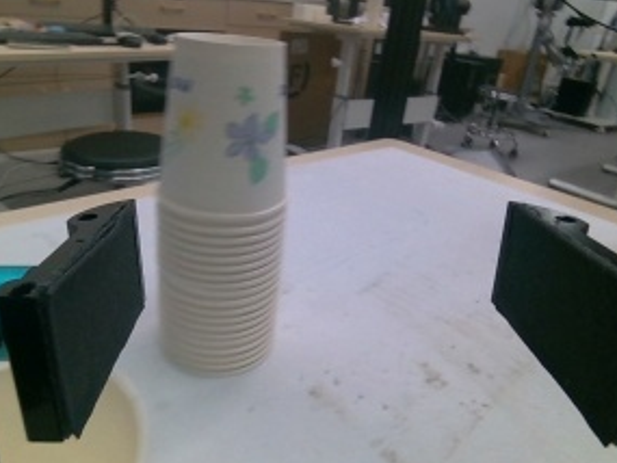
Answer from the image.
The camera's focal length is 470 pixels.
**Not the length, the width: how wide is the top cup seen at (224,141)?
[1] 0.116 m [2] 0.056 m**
2

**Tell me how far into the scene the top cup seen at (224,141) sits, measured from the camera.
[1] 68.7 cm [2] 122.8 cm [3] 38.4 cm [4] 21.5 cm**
4

